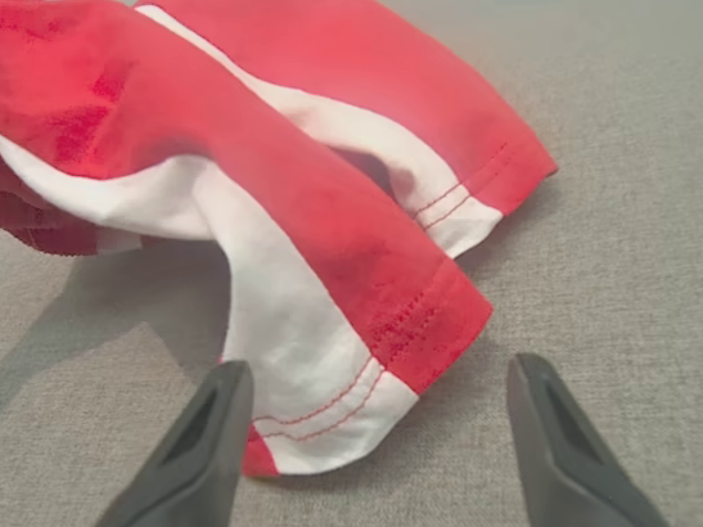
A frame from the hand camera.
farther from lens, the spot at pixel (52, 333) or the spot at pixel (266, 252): the spot at pixel (52, 333)
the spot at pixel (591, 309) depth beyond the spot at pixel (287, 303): 2cm
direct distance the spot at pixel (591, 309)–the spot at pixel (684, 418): 4cm
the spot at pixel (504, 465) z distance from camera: 14cm
